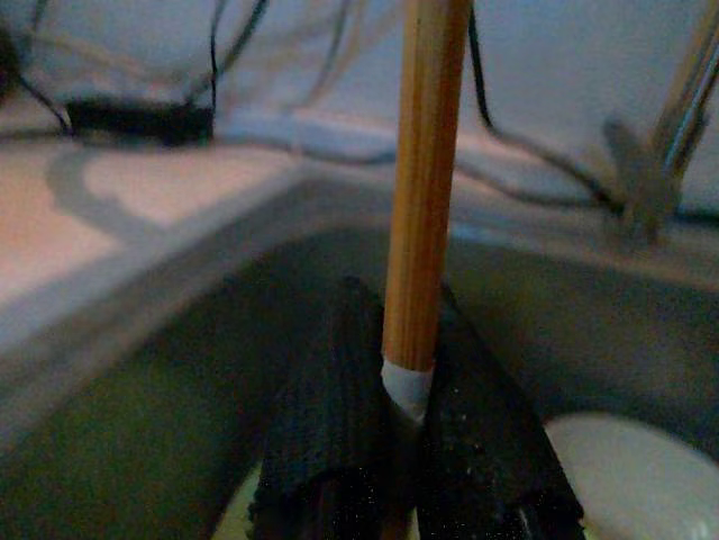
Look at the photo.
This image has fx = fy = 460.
* **foreground pick, the spot at (101, 443) vs the spot at (527, 163):** The spot at (101, 443).
* **the spot at (214, 266) depth from viewpoint:** 248 mm.
* **Distance (the spot at (527, 163), the spot at (692, 81)):** 111 mm.
* **camera-to-spot at (692, 81) distance:** 277 mm.
* **depth of the spot at (235, 296):** 249 mm.
